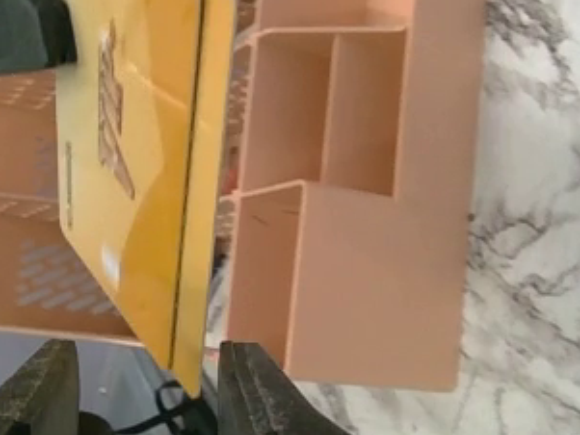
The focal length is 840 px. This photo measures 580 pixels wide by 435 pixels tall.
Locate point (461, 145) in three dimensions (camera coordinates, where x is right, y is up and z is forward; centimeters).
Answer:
(7.7, 3.3, 39.7)

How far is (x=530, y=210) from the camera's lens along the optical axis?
0.365 metres

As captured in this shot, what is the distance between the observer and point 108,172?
0.165m

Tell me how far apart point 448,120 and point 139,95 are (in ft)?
0.881

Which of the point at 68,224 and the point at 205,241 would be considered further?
the point at 68,224

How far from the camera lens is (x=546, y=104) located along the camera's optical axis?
36.8cm

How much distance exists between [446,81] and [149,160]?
270 mm

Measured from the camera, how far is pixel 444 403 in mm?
392

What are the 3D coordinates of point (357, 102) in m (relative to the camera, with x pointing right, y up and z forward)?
(0.030, 0.053, 0.397)

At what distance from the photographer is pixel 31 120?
604mm

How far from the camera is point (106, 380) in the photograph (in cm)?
78.7

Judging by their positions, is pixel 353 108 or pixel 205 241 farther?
pixel 353 108

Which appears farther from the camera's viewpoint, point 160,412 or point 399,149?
point 160,412

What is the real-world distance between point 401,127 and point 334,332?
9.6 cm

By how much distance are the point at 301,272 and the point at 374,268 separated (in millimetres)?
37

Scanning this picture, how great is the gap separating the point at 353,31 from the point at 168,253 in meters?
0.269

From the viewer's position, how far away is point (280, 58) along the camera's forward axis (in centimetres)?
41.5

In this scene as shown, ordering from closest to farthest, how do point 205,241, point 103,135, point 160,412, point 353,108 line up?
point 205,241 → point 103,135 → point 353,108 → point 160,412

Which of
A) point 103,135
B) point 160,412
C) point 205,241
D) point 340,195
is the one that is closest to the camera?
point 205,241

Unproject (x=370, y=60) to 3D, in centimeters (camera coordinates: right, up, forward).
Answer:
(3.6, 7.3, 40.1)

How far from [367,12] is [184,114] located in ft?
1.076

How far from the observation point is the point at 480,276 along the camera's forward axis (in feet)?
1.261

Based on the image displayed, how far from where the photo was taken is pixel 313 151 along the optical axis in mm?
416
